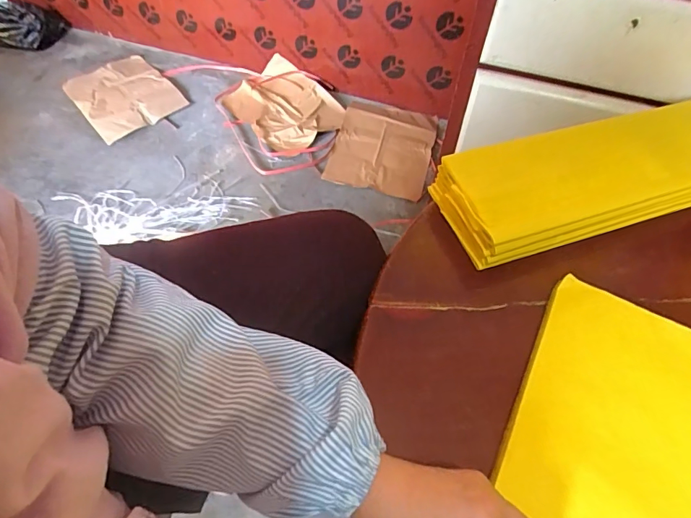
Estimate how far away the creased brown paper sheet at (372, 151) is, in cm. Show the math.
Edge pixels: (335, 139), (431, 162)
Physical span ≈ 28.0 cm
Apparent span = √((431 − 335)² + (162 − 139)²) = 99 px
Focal length ≈ 450 px
Depth = focal length × physical span / apparent span = 450 × 28.0 / 99 = 127.3 cm
